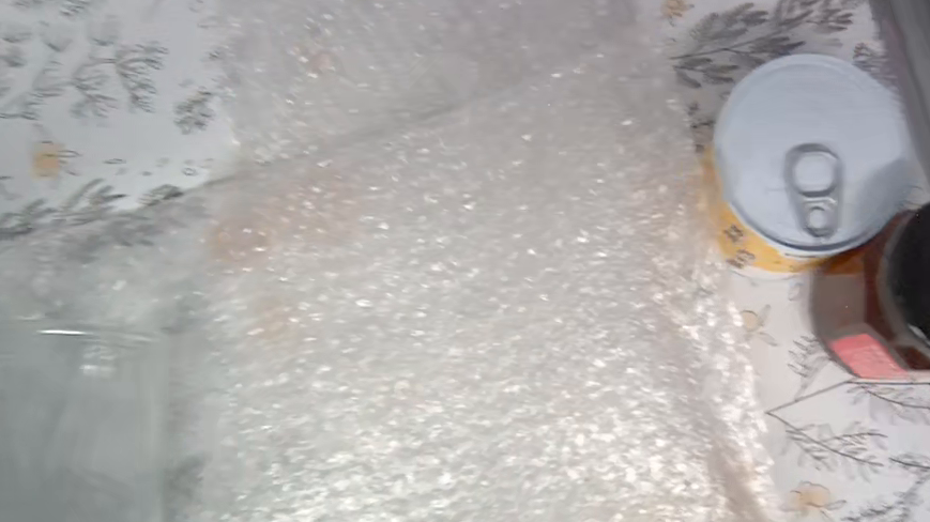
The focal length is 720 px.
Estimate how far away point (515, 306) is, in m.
0.310
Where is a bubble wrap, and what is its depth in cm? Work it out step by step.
Location: (486, 477)
Opposite edges: (205, 480), (745, 370)
Size in the image = sqrt((745 - 205)**2 + (480 - 370)**2) = 551 px
Physical size ~ 24.5 cm
Depth = focal length * physical size / size in the image = 720 * 24.5 / 551 = 32.0 cm
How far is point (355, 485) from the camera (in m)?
0.310
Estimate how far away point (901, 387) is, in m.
0.322
